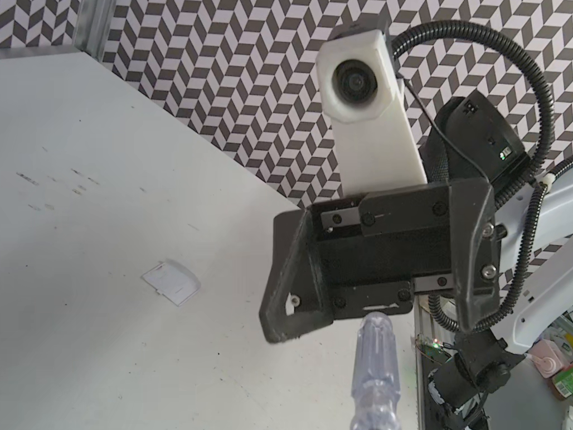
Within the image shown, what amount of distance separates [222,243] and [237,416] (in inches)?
9.38

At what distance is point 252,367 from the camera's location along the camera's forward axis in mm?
414

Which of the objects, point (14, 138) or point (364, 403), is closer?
point (364, 403)

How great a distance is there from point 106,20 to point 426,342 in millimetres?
757

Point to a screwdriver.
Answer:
(372, 366)

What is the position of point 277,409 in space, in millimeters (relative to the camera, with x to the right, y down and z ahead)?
(-8, 195, 389)

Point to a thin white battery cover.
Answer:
[171,282]

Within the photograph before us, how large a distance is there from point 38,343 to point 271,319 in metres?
0.272

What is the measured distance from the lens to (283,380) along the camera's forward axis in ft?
1.382

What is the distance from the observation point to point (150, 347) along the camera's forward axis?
1.246 ft

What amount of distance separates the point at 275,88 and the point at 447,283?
0.616 metres

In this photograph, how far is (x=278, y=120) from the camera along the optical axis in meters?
0.762

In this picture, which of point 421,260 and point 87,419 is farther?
point 87,419

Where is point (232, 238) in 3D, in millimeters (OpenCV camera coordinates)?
(-71, 37, 569)

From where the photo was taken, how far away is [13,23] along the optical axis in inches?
24.53

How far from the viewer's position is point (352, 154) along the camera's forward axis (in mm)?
207

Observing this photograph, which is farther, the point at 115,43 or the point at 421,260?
the point at 115,43

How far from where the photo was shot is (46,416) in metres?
0.301

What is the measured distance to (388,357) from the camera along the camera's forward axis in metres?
0.115
